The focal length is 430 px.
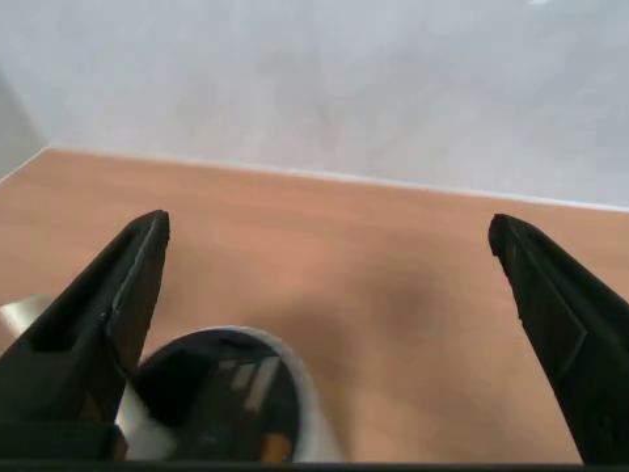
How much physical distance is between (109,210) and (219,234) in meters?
0.271

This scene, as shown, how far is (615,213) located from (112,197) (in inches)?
34.22

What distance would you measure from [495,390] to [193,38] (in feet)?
2.073

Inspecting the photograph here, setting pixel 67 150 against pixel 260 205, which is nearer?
pixel 260 205

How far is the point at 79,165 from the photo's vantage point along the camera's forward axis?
38.41 inches

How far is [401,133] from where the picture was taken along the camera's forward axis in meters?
0.633

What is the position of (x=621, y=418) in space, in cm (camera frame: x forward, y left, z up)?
(7.6, -5.3, -3.2)

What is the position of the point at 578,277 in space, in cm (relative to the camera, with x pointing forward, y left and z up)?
(9.7, -5.9, -0.9)

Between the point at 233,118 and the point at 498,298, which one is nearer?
the point at 498,298

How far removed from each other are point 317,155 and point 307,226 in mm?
124

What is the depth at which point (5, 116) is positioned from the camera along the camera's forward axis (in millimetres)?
935

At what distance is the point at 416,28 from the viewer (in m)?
0.523

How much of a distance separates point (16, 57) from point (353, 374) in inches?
35.87

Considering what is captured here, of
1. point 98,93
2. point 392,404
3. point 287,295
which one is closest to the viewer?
point 392,404

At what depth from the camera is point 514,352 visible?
0.486m

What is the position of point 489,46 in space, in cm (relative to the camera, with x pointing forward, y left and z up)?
(50.6, -20.4, 22.1)

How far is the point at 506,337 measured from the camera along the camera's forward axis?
19.64 inches

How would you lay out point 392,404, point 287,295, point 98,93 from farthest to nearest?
1. point 98,93
2. point 287,295
3. point 392,404

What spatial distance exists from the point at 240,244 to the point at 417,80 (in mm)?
360

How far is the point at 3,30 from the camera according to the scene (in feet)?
2.680

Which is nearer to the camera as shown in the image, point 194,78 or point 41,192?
point 194,78

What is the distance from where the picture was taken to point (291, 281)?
62.1 cm

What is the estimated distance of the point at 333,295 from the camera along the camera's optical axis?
1.923ft
